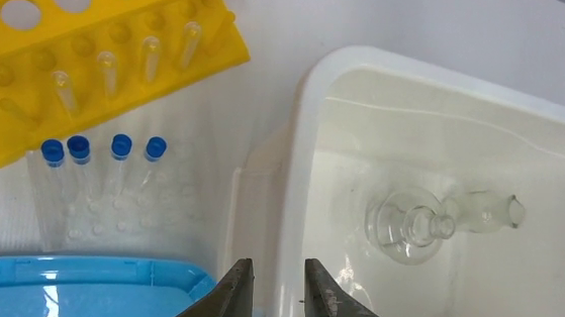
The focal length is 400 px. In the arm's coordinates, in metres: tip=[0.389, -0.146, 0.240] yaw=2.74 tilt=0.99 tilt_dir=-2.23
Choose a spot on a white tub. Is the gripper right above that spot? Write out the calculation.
White tub: at (383, 120)
Spot straight below the gripper: (188, 251)
Gap right in the image ~ 0.133 m
Gap up in the image ~ 0.104 m
Image right, in the arm's axes = (cos(yaw), sin(yaw)) = (cos(2.74), sin(2.74)) = (-0.920, 0.391)
Image up, in the arm's axes = (-sin(yaw), cos(yaw)) = (-0.391, -0.920)
Move = gap right * image right + gap up * image up = 0.133 * (-0.920, 0.391) + 0.104 * (-0.391, -0.920) = (-0.163, -0.044) m
New position = tip + move = (0.389, -0.146) + (-0.163, -0.044) = (0.226, -0.190) m
Distance to move = sqrt((-0.163)**2 + (-0.044)**2) = 0.169 m
Lined up (within 0.02 m)? 0.169 >= 0.02, so no
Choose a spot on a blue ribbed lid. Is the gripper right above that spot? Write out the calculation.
Blue ribbed lid: at (78, 143)
Spot straight below the gripper: (188, 251)
Gap right in the image ~ -0.084 m
Gap up in the image ~ 0.073 m
Image right, in the arm's axes = (cos(yaw), sin(yaw)) = (cos(2.74), sin(2.74)) = (-0.920, 0.391)
Image up, in the arm's axes = (-sin(yaw), cos(yaw)) = (-0.391, -0.920)
Move = gap right * image right + gap up * image up = -0.084 * (-0.920, 0.391) + 0.073 * (-0.391, -0.920) = (0.049, -0.100) m
New position = tip + move = (0.389, -0.146) + (0.049, -0.100) = (0.438, -0.246) m
Distance to move = sqrt(0.049**2 + (-0.100)**2) = 0.111 m
Lined up (within 0.02 m)? 0.111 >= 0.02, so no
